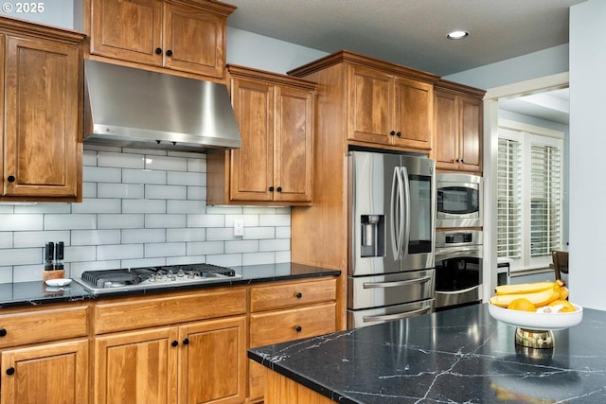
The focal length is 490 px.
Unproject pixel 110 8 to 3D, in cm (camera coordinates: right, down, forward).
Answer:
(-110, -111, 279)

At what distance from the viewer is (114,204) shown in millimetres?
3094

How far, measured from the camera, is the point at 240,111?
3.30 meters

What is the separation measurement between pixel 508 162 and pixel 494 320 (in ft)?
14.6

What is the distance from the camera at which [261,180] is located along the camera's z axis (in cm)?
339

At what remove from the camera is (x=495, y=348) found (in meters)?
1.60

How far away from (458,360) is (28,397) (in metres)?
1.96

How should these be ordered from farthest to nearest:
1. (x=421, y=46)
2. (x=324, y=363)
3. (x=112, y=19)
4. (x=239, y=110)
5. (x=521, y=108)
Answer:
(x=521, y=108), (x=421, y=46), (x=239, y=110), (x=112, y=19), (x=324, y=363)

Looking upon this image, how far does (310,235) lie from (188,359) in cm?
135

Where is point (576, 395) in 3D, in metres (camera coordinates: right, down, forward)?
(0.68, 0.48, 1.21)

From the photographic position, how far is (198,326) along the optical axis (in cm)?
278

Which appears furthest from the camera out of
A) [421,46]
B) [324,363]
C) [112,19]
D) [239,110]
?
[421,46]

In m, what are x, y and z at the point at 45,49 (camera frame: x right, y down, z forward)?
(-1.36, -0.81, 2.57)

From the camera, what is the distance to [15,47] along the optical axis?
249cm

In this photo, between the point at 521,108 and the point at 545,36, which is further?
the point at 521,108

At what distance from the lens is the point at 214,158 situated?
3.37 m

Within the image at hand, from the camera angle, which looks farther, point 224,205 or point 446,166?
point 446,166

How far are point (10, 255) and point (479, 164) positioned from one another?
3.78m

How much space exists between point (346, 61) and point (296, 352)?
7.97 ft

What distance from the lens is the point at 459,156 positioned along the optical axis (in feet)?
14.1

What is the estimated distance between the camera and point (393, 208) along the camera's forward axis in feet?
11.6

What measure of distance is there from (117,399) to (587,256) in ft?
9.53

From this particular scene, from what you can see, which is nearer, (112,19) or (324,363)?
(324,363)
